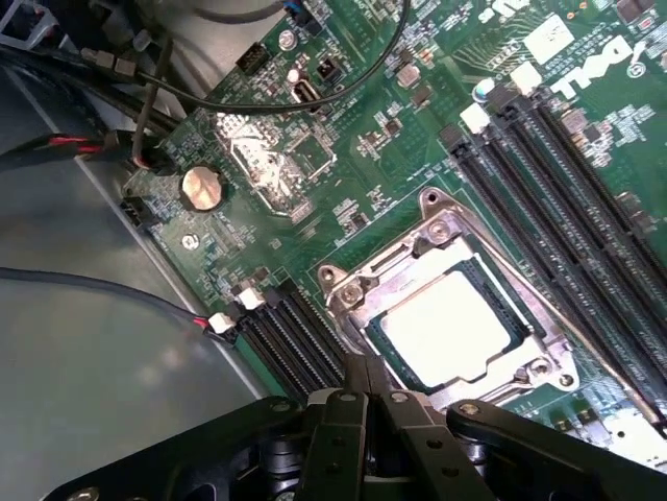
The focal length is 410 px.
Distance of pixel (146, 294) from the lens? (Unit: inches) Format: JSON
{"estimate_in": 7.0}
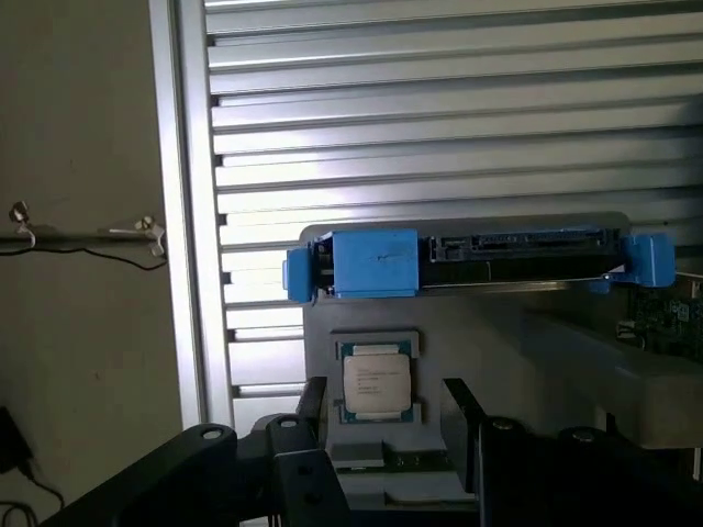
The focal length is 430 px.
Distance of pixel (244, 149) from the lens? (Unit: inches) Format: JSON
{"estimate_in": 11.5}
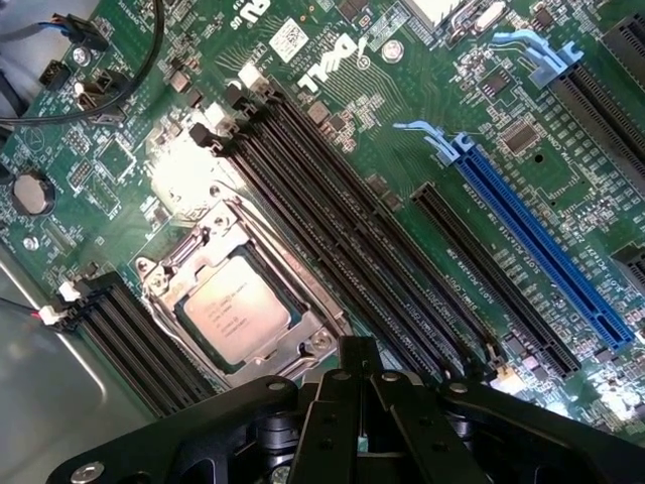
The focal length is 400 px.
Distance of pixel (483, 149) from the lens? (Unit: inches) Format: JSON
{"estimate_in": 5.8}
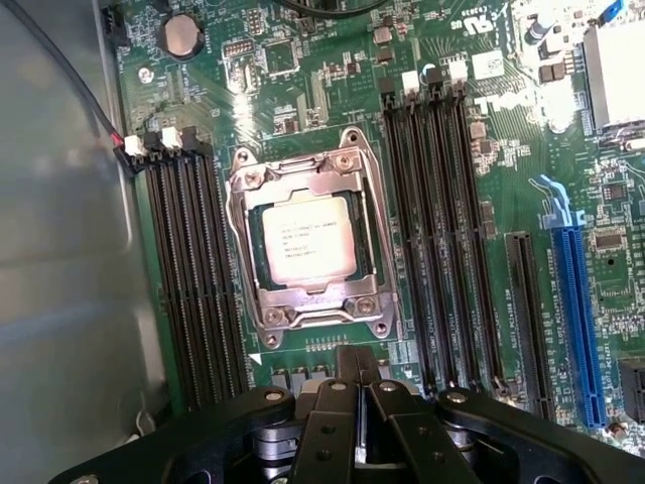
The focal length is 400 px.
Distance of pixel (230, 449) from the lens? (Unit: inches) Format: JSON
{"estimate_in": 3.5}
